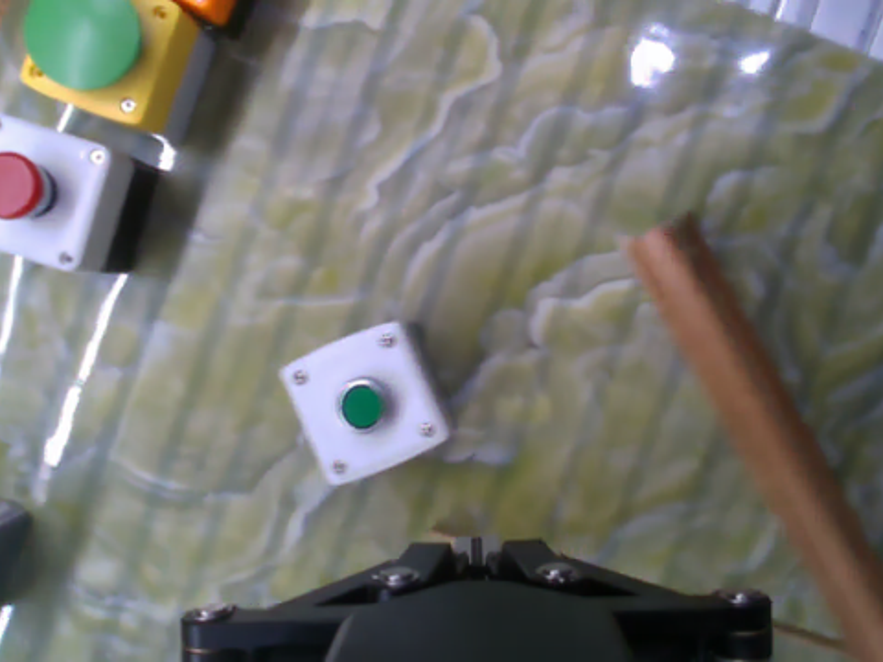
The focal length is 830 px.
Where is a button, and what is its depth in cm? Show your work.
Pixel: (11, 182)
Edge pixels: (12, 153), (12, 217)
Size in the image = 217 - 153 = 64 px
True size ≈ 3.3 cm
Depth = focal length × true size / size in the image = 830 × 3.3 / 64 = 42.8 cm
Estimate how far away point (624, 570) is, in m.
0.525
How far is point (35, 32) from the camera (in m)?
0.433
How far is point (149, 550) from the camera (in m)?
0.525
